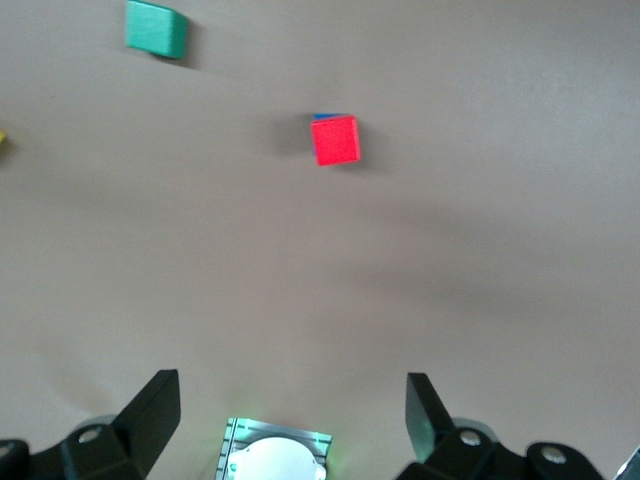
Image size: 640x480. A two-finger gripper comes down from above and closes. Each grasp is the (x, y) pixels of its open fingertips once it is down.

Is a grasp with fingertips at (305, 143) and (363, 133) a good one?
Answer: Yes

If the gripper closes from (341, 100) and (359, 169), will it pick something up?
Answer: Yes

